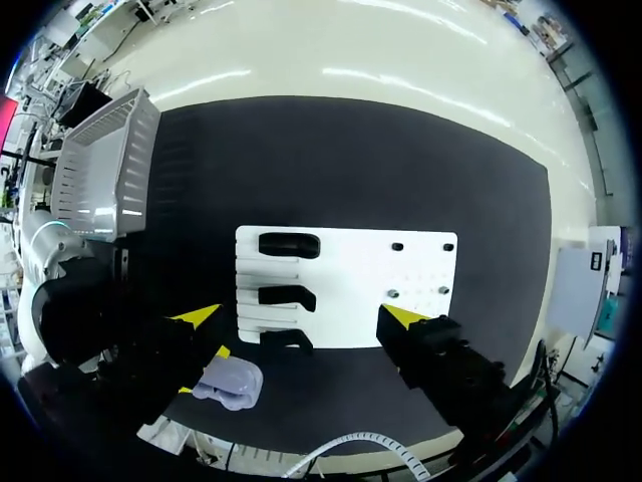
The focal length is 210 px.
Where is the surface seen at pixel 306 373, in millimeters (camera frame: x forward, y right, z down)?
(257, -4, 198)

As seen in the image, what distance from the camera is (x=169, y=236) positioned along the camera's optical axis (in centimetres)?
26.1

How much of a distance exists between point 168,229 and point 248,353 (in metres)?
0.213

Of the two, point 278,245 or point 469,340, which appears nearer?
point 278,245

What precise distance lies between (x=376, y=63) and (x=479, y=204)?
0.931 ft

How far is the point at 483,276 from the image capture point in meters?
0.252

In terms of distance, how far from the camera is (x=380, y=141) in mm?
254

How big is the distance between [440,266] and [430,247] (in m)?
0.033

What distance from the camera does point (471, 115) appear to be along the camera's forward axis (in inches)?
9.93

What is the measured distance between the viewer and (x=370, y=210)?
255 mm

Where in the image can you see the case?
(230, 383)

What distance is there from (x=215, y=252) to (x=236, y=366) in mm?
190

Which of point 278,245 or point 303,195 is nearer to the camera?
point 278,245

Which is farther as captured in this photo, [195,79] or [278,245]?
[195,79]

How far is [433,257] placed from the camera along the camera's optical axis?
0.247m

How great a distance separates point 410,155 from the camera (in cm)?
25.3

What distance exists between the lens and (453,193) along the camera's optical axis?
0.252 metres

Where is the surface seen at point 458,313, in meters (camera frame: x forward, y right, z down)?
(0.252, 0.233, 0.123)
